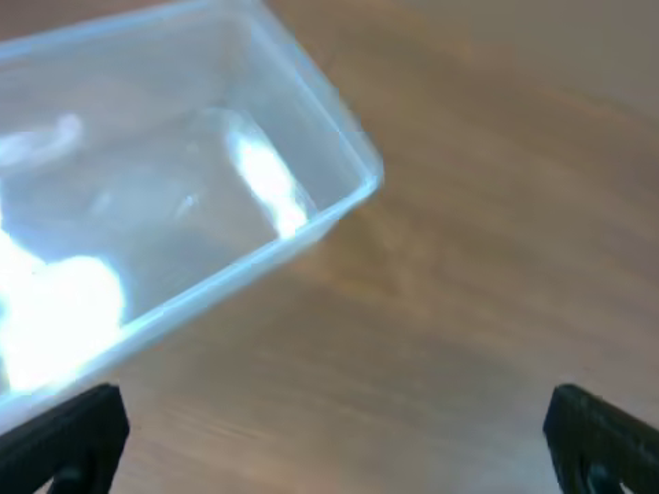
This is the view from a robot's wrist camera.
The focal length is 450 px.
**Question:** What's the 3D distance the spot at pixel (353, 324) to the spot at pixel (483, 302)? I need it in centimetres.
**Answer:** 13.0 cm

**Question:** What's the 3D distance the spot at pixel (3, 218) to the spot at pixel (58, 154)? I need it in centimetres.
**Answer:** 6.4 cm

**Question:** What's the 3D distance the spot at pixel (313, 217) to the spot at pixel (188, 93)? I need it in centimetres.
**Answer:** 15.6 cm

**Question:** How far back from the lens is the spot at pixel (313, 217)? I need it in centimetres.
**Answer:** 39.2 cm

